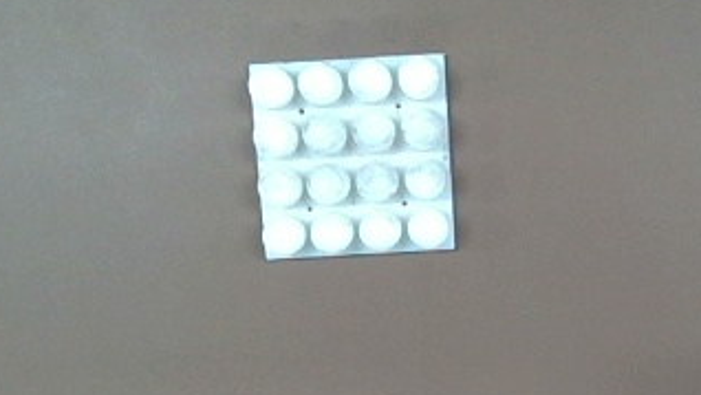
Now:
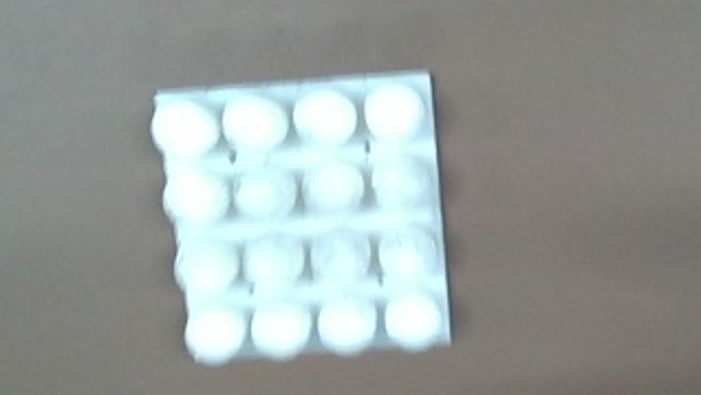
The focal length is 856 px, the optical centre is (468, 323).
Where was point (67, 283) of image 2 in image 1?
[175, 202]
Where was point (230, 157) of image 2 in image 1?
[300, 110]
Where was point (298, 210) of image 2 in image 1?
[348, 148]
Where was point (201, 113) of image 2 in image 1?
[282, 77]
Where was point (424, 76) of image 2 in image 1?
[440, 55]
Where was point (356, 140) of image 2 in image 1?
[390, 99]
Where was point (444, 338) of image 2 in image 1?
[450, 244]
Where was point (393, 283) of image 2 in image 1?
[414, 203]
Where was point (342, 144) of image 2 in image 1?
[381, 101]
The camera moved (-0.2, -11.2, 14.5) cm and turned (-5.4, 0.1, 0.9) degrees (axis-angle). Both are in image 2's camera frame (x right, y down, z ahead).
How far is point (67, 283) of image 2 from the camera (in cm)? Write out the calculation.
Same point in image 1: (175, 202)
Lens distortion: small
Corrected for the turn = (175, 202) rotated by (5.4, -0.1, -0.9) degrees = (166, 123)
Shift in y = 123 − 283 = -160 px
Pixels from centre = 123 − 323 = -200 px
Depth = (focal length × move down − pixels from centre × move ahead) ÷ shift = (856 × (-11.2) − (-200) × 14.5) ÷ (-160) = (-9587.2 − (-2900)) ÷ (-160) = -6687.2 ÷ (-160) = 41.8 cm
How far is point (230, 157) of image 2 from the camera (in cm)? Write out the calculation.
Same point in image 1: (300, 110)
Lens distortion: small
Corrected for the turn = (300, 110) rotated by (5.4, -0.1, -0.9) degrees = (290, 25)
Shift in y = 25 − 157 = -132 px
Pixels from centre = 25 − 323 = -298 px
Depth = (focal length × move down − pixels from centre × move ahead) ÷ shift = (856 × (-11.2) − (-298) × 14.5) ÷ (-132) = (-9587.2 − (-4321)) ÷ (-132) = -5266.2 ÷ (-132) = 39.9 cm
